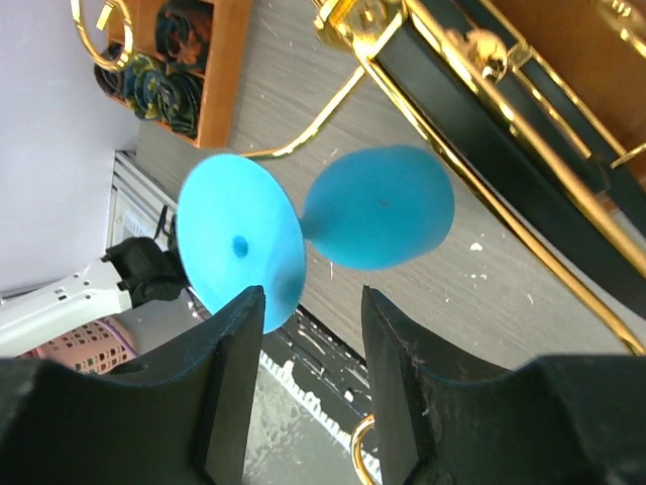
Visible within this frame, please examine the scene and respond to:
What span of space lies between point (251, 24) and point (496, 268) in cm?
40.2

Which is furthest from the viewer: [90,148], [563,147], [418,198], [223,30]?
[90,148]

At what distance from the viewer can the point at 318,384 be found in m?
0.533

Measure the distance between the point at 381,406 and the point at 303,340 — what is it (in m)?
0.445

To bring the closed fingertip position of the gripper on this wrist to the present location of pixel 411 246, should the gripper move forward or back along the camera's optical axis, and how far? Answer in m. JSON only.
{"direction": "forward", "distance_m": 0.083}

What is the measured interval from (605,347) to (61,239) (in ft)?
2.855

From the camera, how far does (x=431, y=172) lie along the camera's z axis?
248mm

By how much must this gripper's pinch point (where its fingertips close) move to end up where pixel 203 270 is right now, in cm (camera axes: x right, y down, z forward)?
(-5.0, -0.7, 3.1)

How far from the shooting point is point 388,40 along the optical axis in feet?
0.294

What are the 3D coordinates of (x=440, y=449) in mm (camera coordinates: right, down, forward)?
(19, 31, 61)

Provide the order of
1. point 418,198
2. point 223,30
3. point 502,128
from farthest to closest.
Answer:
point 223,30
point 418,198
point 502,128

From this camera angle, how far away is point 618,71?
27.2cm

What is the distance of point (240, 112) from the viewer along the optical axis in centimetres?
52.9

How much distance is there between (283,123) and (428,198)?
0.987ft

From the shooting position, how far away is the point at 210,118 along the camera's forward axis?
0.514m

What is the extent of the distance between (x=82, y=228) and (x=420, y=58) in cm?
86.0

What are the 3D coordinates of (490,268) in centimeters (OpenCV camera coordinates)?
(16.0, 2.0, 36.6)

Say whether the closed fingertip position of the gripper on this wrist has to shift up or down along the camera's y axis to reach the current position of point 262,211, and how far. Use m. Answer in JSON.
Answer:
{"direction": "up", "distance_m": 0.032}

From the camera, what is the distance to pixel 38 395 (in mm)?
34

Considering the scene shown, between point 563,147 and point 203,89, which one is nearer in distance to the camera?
point 563,147

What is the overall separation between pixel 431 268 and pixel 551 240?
313 mm

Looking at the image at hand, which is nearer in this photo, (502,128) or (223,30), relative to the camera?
(502,128)

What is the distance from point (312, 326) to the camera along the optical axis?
523 mm

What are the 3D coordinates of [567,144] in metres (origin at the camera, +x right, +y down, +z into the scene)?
(0.099, -0.040, 0.155)

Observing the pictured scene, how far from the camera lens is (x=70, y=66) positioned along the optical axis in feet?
2.038

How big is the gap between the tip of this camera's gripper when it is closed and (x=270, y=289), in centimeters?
2.0

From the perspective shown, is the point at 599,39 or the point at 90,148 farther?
the point at 90,148
